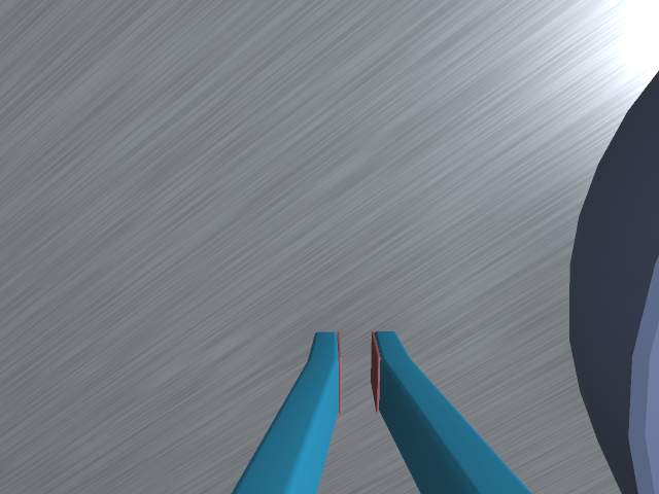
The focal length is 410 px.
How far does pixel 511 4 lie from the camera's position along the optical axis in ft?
0.43

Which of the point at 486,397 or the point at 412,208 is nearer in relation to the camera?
the point at 412,208

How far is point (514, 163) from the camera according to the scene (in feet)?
0.47

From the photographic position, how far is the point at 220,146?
14.3cm

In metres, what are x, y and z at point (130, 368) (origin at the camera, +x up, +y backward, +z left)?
(-0.050, -0.168, 0.082)

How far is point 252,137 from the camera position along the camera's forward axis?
14.2 cm

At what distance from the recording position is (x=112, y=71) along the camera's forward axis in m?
0.14

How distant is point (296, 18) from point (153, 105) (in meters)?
0.06

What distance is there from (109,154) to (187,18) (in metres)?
0.05

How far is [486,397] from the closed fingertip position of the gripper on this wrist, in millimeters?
62

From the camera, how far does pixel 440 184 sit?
146 mm

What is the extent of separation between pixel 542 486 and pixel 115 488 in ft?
0.63

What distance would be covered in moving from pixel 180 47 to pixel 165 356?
0.12 meters

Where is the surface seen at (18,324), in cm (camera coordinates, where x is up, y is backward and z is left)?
(-3.1, -16.3, 12.4)

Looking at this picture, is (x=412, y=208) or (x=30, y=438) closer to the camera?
(x=412, y=208)

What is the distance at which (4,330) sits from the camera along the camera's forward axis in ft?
0.54

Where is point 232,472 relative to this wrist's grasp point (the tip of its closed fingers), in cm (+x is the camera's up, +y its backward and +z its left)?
(-6.0, -3.0, 5.3)

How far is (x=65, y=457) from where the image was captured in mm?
180

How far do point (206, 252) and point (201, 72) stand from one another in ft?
0.21

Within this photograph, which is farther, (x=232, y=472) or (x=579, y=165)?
(x=232, y=472)

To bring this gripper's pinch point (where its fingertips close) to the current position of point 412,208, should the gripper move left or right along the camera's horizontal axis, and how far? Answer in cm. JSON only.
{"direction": "right", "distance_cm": 2.1}

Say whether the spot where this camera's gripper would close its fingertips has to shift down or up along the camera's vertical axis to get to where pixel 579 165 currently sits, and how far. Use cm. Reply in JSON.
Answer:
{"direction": "up", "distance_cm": 7.0}

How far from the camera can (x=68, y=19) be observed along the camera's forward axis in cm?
13.3

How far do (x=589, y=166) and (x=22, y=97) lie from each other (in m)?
0.20

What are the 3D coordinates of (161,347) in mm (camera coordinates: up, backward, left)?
(-41, -165, 68)
